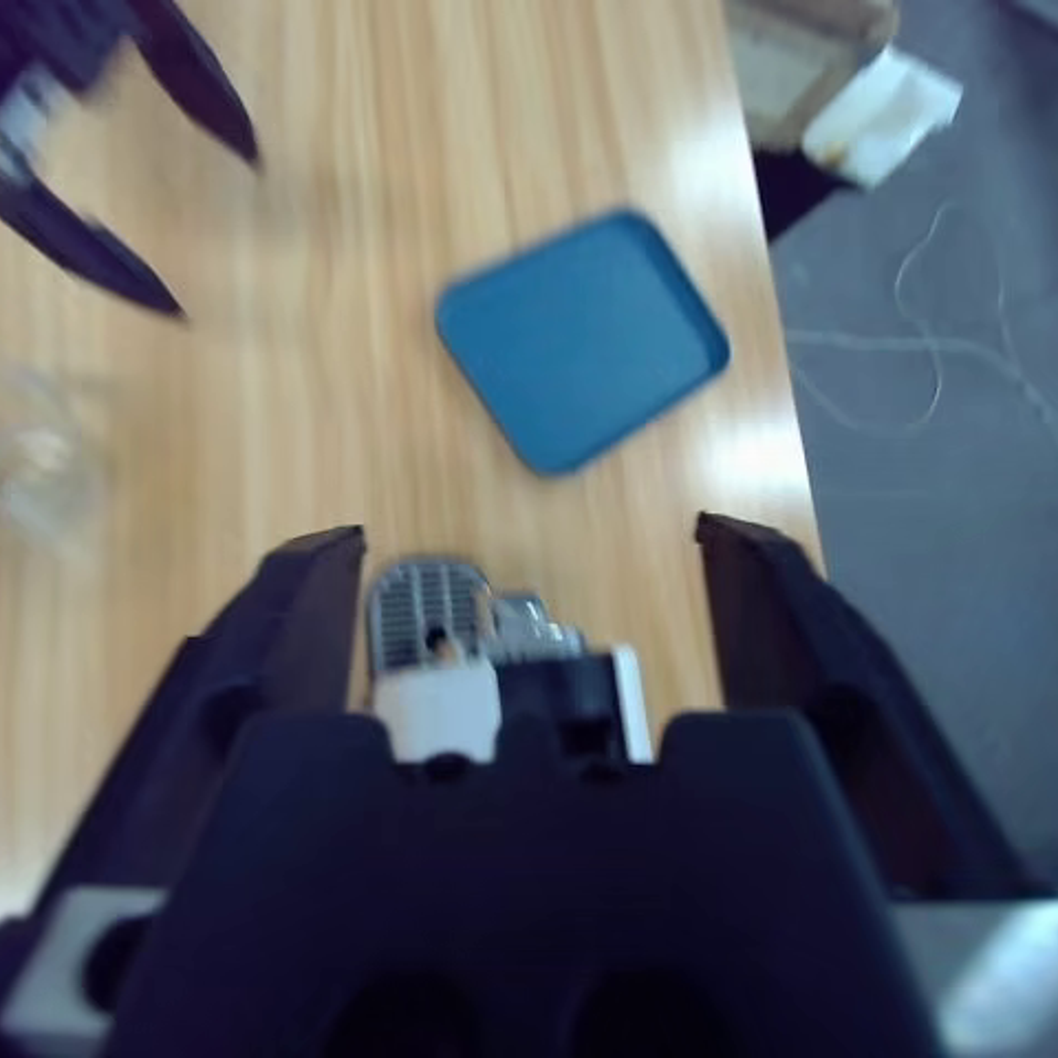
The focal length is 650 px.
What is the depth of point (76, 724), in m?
0.364
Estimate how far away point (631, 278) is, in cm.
55.4
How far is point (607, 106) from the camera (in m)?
0.579
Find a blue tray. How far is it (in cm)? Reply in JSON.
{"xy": [585, 331], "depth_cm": 52.8}
